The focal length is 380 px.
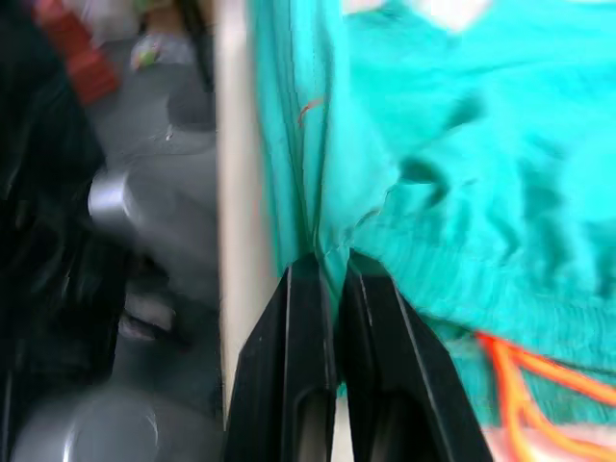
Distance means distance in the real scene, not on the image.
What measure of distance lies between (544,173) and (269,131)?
0.108 m

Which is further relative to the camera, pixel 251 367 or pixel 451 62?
pixel 451 62

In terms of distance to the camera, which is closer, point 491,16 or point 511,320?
point 511,320

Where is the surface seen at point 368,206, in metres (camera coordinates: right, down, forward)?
(0.016, -0.006, 0.100)

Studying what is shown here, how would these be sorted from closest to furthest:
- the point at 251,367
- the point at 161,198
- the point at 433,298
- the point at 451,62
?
the point at 251,367 < the point at 433,298 < the point at 451,62 < the point at 161,198

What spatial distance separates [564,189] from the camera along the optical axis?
139 millimetres

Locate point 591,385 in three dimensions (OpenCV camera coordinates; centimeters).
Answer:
(8.1, 4.5, 10.7)

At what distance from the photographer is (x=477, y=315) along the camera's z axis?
0.108 metres

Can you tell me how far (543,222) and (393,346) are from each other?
0.096m

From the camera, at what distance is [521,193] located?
138 millimetres

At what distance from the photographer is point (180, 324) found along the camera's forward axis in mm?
968

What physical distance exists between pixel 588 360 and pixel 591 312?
0.049 ft

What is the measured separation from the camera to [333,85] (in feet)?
0.366

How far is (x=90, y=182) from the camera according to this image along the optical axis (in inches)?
17.28

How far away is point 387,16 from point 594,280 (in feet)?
0.571

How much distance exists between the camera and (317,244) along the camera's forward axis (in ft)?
0.276

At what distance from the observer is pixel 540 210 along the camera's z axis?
0.134 metres

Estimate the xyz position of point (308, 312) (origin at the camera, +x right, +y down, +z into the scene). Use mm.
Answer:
(0, 15, 69)

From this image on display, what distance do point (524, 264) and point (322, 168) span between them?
0.075 metres

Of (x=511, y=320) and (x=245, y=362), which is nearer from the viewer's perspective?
(x=245, y=362)

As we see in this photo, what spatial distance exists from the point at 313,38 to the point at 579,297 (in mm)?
117

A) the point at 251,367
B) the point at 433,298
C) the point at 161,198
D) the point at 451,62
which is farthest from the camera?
the point at 161,198

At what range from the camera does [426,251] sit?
11.3 centimetres
